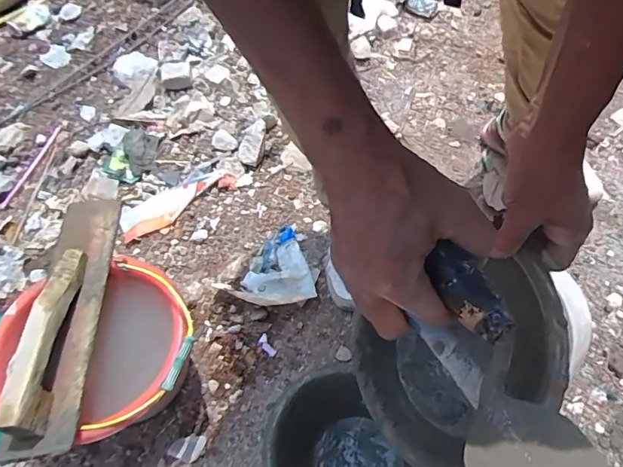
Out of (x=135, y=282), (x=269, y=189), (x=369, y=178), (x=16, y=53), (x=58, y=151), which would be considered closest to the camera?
(x=369, y=178)

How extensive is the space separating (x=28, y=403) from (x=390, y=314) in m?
0.541

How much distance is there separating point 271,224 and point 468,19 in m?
0.868

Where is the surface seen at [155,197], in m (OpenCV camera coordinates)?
(-0.363, -0.084, 1.082)

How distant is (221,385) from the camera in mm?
846

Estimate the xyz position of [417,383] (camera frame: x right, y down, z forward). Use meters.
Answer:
(0.140, 0.196, 0.575)

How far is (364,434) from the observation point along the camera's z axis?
0.768 m

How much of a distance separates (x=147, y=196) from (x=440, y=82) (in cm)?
80.2

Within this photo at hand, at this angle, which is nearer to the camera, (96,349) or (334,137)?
(334,137)

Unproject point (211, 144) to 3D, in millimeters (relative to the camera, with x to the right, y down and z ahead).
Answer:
(-245, -221, 1131)

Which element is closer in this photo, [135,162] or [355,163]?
[355,163]

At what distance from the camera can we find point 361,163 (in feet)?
0.857

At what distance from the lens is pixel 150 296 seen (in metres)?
0.754

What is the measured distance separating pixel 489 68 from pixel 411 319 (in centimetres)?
109.0

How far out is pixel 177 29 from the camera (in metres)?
1.391

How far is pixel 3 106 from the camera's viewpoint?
133.2cm

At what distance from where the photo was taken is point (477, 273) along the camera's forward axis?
0.260m

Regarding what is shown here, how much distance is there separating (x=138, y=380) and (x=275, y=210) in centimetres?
47.2

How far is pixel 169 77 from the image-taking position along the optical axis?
1247 millimetres

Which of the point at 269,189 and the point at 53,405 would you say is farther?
the point at 269,189

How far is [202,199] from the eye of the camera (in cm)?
106.6

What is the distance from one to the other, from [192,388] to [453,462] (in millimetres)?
521

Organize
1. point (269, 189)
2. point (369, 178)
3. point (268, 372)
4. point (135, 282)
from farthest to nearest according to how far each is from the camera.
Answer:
point (269, 189) > point (268, 372) > point (135, 282) > point (369, 178)
